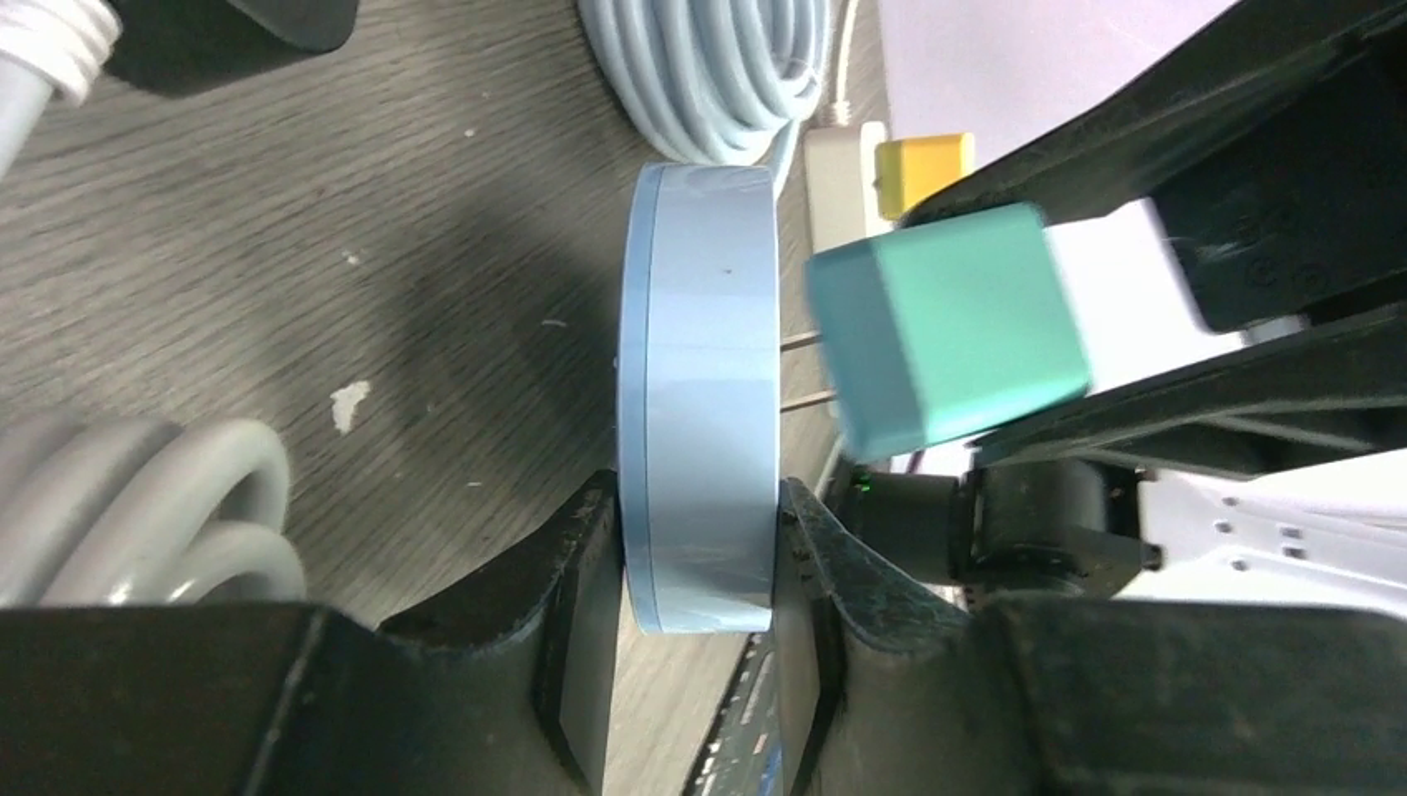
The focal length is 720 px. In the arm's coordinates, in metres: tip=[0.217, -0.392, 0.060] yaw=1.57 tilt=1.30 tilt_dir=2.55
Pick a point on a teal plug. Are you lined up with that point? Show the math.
Teal plug: pixel (939, 307)
Going straight down, the gripper lands at: (504, 482)
Offset right in the image ≈ 0.002 m
Offset up in the image ≈ 0.034 m
Image right, in the arm's axes = (cos(yaw), sin(yaw)) = (cos(1.57), sin(1.57)) = (0.001, 1.000)
Image up, in the arm's axes = (-sin(yaw), cos(yaw)) = (-1.000, 0.001)
Move = offset right × image right + offset up × image up = 0.002 × (0.001, 1.000) + 0.034 × (-1.000, 0.001) = (-0.034, 0.002) m
Target = tip + move = (0.217, -0.392) + (-0.034, 0.002) = (0.183, -0.390) m
Length of the move = √((-0.034)² + 0.002²) = 0.034 m
Lined up (within 0.02 m)? 0.034 ≥ 0.02, so no
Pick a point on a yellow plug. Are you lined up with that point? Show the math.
Yellow plug: pixel (921, 165)
Going straight down, the gripper lands at: (504, 482)
Offset right in the image ≈ 0.238 m
Offset up in the image ≈ 0.152 m
Image right, in the arm's axes = (cos(yaw), sin(yaw)) = (cos(1.57), sin(1.57)) = (0.001, 1.000)
Image up, in the arm's axes = (-sin(yaw), cos(yaw)) = (-1.000, 0.001)
Move = offset right × image right + offset up × image up = 0.238 × (0.001, 1.000) + 0.152 × (-1.000, 0.001) = (-0.152, 0.238) m
Target = tip + move = (0.217, -0.392) + (-0.152, 0.238) = (0.065, -0.154) m
Length of the move = √((-0.152)² + 0.238²) = 0.282 m
Lined up (within 0.02 m)? 0.282 ≥ 0.02, so no
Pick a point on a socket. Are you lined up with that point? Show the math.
Socket: pixel (837, 148)
Going straight down, the gripper lands at: (504, 482)
Offset right in the image ≈ 0.212 m
Offset up in the image ≈ 0.158 m
Image right, in the arm's axes = (cos(yaw), sin(yaw)) = (cos(1.57), sin(1.57)) = (0.001, 1.000)
Image up, in the arm's axes = (-sin(yaw), cos(yaw)) = (-1.000, 0.001)
Move = offset right × image right + offset up × image up = 0.212 × (0.001, 1.000) + 0.158 × (-1.000, 0.001) = (-0.158, 0.212) m
Target = tip + move = (0.217, -0.392) + (-0.158, 0.212) = (0.059, -0.180) m
Length of the move = √((-0.158)² + 0.212²) = 0.264 m
Lined up (within 0.02 m)? 0.264 ≥ 0.02, so no
